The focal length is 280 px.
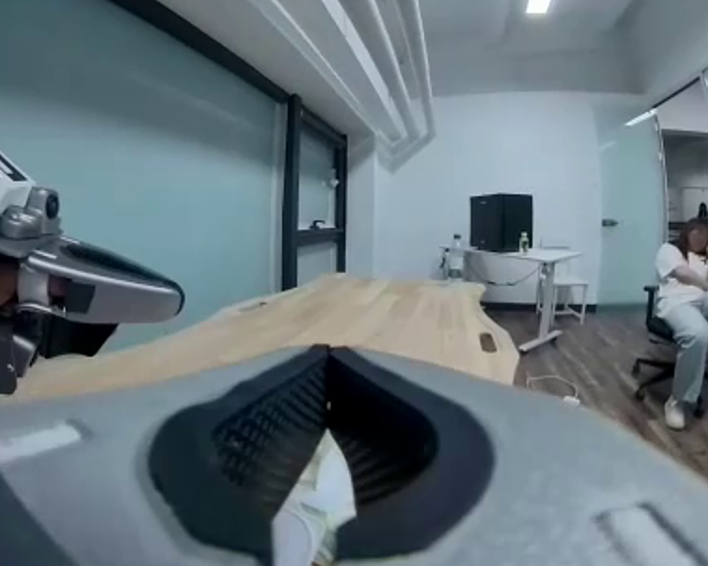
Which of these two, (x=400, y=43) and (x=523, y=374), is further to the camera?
(x=400, y=43)

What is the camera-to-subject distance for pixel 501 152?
111.78 inches

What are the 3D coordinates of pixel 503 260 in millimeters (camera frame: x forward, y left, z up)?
(3106, -1711, 200)

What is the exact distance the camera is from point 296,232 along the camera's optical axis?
1.65m

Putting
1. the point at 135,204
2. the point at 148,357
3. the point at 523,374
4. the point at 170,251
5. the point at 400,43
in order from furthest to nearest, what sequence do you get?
1. the point at 400,43
2. the point at 523,374
3. the point at 170,251
4. the point at 135,204
5. the point at 148,357

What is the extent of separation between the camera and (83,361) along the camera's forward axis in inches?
16.70

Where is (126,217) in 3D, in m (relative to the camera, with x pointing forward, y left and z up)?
(0.774, 0.776, 0.186)

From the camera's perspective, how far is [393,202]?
3.32 m

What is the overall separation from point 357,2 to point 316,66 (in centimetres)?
37.6

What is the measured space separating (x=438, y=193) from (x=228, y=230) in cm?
259.3

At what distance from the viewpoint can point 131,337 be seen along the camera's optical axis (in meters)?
0.88

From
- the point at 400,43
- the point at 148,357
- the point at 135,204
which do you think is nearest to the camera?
the point at 148,357

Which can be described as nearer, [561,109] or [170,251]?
[170,251]

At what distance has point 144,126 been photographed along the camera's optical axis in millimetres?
740

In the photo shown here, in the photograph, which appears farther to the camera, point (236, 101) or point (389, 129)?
point (389, 129)

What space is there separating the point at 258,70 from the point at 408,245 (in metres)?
2.61

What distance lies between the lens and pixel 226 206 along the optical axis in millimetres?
1227

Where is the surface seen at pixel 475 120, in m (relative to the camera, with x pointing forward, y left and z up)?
(2.832, -1.474, 1.818)

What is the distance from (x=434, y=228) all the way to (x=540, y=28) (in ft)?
9.18

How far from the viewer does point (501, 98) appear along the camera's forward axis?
2672 mm

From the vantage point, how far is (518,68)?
8.295 feet

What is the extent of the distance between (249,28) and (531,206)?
2.48 metres

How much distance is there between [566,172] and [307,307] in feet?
10.88
